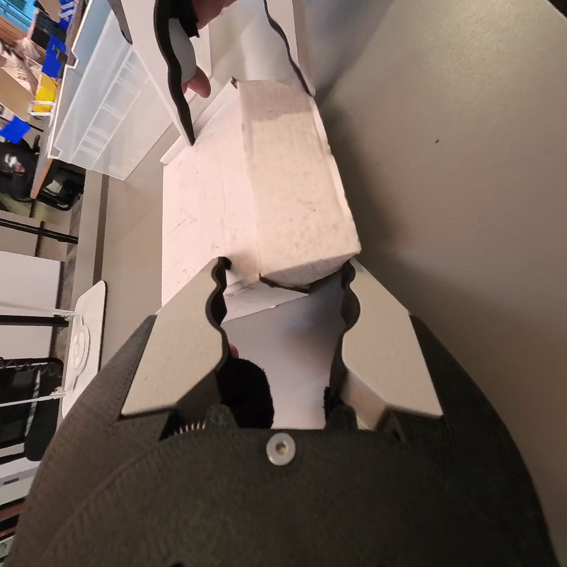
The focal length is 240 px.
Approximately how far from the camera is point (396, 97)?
15.0cm

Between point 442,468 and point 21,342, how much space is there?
15.917ft

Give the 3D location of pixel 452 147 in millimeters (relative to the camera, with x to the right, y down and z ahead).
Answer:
(90, -72, 126)

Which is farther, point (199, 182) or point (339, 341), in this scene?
point (199, 182)

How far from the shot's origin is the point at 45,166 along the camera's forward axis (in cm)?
181.7

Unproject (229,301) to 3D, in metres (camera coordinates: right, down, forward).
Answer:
(-0.034, 0.011, 0.150)

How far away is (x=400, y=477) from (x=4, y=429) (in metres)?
2.41

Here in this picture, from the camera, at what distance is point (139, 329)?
0.08 metres

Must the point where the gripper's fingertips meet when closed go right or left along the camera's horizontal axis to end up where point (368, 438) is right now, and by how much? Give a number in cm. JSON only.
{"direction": "right", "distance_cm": 1.8}

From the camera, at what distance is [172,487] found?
0.144 ft

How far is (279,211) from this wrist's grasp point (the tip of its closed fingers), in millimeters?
33

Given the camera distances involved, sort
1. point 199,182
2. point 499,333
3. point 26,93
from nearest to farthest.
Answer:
point 499,333, point 199,182, point 26,93

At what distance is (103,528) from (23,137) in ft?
12.20

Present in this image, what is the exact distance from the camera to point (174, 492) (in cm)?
4.3

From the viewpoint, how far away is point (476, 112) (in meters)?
0.12

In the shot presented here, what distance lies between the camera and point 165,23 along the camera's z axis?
0.16 metres

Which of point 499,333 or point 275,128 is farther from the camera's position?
point 275,128

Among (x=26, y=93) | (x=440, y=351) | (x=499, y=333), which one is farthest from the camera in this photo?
(x=26, y=93)

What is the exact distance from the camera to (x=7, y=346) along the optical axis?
10.177 ft

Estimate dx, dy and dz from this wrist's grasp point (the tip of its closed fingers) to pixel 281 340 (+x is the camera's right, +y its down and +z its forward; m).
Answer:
(-0.001, 0.057, 0.021)

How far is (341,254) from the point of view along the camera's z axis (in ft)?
0.36

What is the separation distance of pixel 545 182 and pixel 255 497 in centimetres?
15.6

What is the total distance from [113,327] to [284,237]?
0.37 meters

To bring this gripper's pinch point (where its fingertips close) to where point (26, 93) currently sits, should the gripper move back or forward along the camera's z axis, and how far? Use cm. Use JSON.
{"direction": "forward", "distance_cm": 179.4}

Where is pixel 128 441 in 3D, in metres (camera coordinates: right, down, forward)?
(-0.035, 0.036, 0.054)

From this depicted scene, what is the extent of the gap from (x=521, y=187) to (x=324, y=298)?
109mm

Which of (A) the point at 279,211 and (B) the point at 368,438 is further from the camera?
(A) the point at 279,211
